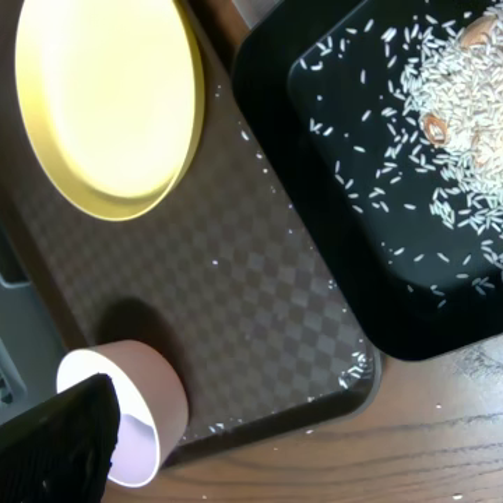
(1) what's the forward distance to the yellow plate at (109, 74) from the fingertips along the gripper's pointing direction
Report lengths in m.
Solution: Looks like 0.276 meters.
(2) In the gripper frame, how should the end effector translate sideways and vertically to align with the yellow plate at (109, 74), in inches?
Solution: You'd move 5.9 inches left and 2.0 inches up.
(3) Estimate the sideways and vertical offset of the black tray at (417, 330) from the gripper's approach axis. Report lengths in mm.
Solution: Shift 56 millimeters right and 75 millimeters down.
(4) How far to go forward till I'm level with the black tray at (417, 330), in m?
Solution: About 0.140 meters, forward only.
